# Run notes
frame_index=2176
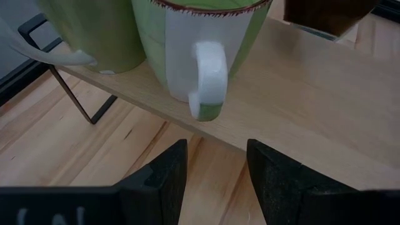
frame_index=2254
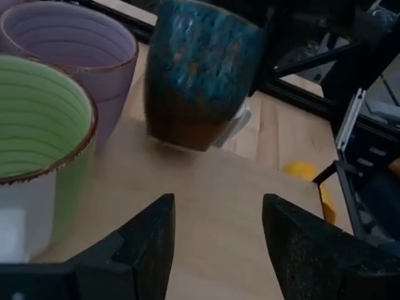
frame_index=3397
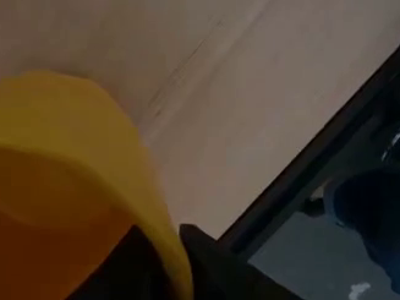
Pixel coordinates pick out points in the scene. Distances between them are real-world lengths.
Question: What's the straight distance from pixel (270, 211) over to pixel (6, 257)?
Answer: approx. 12.6 cm

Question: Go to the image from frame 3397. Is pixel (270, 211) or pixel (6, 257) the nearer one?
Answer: pixel (6, 257)

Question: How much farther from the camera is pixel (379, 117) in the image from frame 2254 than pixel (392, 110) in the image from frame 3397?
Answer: 120.1 cm

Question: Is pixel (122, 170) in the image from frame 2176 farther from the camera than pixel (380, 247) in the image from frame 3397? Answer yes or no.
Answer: no

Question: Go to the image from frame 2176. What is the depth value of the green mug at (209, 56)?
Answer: approx. 10.8 cm

